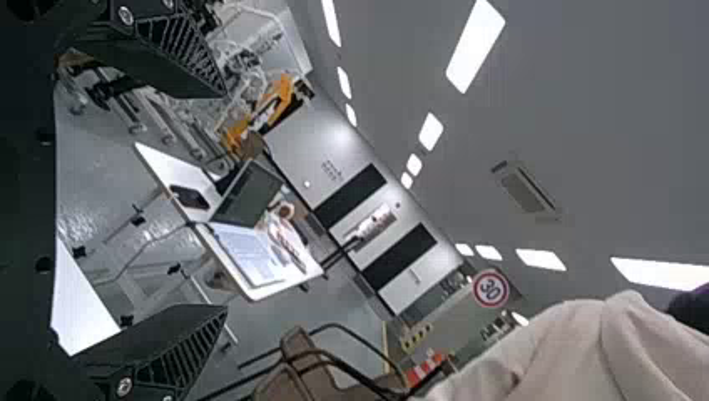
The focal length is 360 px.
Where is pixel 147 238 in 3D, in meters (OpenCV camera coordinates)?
(-1.381, 0.257, 2.348)

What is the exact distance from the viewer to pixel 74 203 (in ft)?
6.39

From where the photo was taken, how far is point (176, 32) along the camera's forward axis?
13.5cm

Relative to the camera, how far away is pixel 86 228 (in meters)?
1.89

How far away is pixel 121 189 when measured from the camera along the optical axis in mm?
2475

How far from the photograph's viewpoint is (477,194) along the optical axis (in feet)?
18.05

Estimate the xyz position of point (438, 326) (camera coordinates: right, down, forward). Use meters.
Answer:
(1.612, 2.625, 7.417)

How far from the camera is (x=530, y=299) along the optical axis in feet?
23.37

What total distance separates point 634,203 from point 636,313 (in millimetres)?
2550

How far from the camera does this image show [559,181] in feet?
11.08

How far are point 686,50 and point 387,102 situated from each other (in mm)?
4557

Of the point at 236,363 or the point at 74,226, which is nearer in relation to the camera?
the point at 74,226

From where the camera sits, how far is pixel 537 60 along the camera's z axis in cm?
254.8

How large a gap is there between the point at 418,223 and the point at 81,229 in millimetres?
8019

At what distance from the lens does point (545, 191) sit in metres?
3.72

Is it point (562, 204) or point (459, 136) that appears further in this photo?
point (459, 136)

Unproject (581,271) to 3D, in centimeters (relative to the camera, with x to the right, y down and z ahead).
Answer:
(264.1, 87.2, 431.0)

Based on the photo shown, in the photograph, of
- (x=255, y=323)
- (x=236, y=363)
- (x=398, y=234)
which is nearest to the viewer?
(x=236, y=363)

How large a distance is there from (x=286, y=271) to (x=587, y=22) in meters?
2.09

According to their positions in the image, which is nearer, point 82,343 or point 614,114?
point 82,343

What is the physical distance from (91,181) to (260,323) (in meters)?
1.51

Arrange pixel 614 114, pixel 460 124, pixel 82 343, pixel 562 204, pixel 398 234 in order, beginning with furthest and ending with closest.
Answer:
pixel 398 234
pixel 460 124
pixel 562 204
pixel 614 114
pixel 82 343

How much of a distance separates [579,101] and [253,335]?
277.6 centimetres
